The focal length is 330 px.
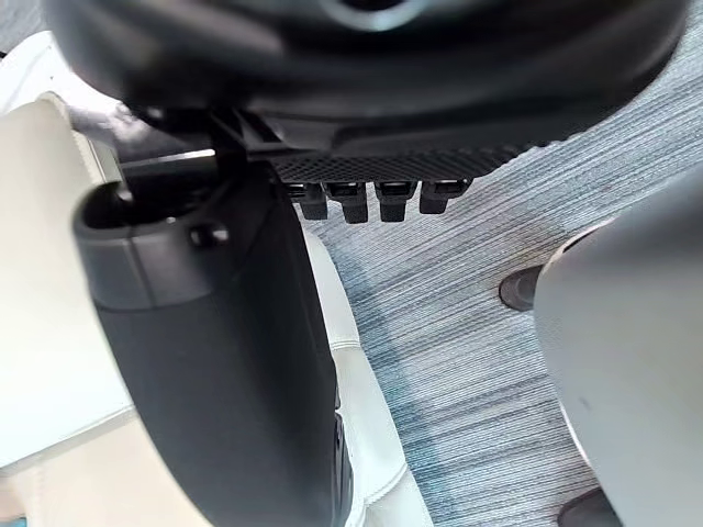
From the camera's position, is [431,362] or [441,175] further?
[431,362]

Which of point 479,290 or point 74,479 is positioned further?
point 479,290

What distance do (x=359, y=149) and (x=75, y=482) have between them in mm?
462

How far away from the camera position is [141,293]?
0.043 meters

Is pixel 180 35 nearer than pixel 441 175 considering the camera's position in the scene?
Yes

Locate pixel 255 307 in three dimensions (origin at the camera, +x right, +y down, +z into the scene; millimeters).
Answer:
(-16, 6, 50)

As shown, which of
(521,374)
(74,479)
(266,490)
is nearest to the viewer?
(266,490)

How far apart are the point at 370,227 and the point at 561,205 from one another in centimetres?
32.7

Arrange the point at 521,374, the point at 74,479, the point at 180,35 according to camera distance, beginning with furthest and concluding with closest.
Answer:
the point at 521,374
the point at 74,479
the point at 180,35

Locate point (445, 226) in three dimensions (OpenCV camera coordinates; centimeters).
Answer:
(15.6, -7.6, 59.9)

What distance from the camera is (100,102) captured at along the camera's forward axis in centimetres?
4.4

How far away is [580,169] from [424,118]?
0.606 m

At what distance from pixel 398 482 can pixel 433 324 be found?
0.249 meters

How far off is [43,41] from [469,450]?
124.9 cm

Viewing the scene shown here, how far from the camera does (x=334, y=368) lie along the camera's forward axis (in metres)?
0.087

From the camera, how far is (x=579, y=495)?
48.9 cm

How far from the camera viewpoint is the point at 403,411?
592 millimetres

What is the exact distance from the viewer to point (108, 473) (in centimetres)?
31.1

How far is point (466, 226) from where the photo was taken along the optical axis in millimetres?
586

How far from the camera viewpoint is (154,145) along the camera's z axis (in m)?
0.046

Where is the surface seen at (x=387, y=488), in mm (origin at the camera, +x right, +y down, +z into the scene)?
(36, 283, 425)

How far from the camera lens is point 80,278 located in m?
0.226
